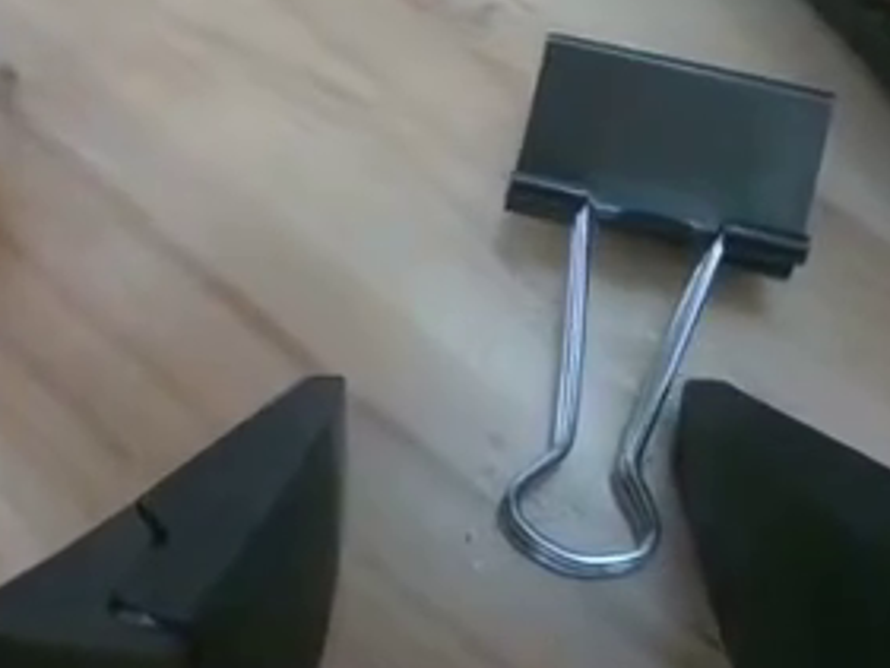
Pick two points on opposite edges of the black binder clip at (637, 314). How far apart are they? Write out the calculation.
Real span ~ 5.9 cm
Endpoints: (582, 576), (691, 62)
Span in pixels = sqrt((691 - 582)**2 + (576 - 62)**2) = 525 px
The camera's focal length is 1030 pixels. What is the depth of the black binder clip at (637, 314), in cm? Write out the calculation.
Depth = focal length * real span / span in pixels = 1030 * 5.9 / 525 = 11.6 cm
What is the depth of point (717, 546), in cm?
9.6
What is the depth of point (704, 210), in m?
0.115
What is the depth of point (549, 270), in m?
0.120
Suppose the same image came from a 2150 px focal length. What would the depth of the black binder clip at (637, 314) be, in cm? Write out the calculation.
Depth = focal length * real span / span in pixels = 2150 * 5.9 / 525 = 24.2 cm
